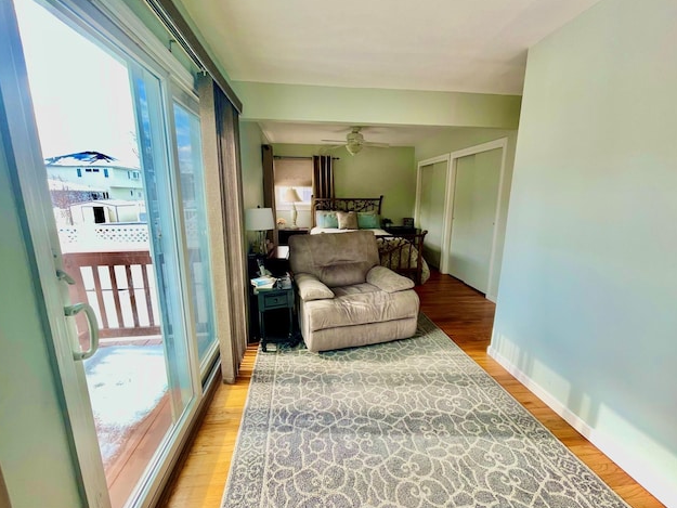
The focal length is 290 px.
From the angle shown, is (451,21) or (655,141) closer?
(655,141)

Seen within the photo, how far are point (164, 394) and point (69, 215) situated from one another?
1.15 meters

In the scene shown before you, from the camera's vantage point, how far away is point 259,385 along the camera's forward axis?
2.14 metres

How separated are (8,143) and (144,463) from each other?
146 cm

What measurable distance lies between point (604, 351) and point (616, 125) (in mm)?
1225

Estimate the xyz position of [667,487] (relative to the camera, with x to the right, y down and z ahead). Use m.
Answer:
(1.53, 1.09, 1.34)

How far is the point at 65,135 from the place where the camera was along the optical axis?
1.00 meters

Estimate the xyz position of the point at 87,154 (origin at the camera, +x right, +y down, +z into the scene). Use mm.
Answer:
(-988, -392, 1119)

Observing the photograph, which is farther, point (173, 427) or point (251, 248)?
point (251, 248)

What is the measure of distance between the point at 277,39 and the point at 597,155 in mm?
2088

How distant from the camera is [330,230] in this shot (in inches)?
223

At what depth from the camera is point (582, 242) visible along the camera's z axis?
5.65 ft

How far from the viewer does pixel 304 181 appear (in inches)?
241

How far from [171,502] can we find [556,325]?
2.40 meters

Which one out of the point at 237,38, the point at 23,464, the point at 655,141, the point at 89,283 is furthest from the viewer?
the point at 237,38

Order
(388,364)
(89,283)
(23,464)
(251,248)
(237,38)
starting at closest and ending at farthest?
(23,464)
(89,283)
(237,38)
(388,364)
(251,248)

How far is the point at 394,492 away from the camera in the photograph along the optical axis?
1.38 metres

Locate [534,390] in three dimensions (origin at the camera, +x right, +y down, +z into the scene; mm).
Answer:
(1427, 992, 2098)

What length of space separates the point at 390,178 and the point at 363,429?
17.9 ft

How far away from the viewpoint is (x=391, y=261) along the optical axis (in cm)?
460

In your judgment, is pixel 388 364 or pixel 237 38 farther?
pixel 388 364

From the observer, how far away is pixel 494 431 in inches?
68.6

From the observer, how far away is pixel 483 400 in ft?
6.61
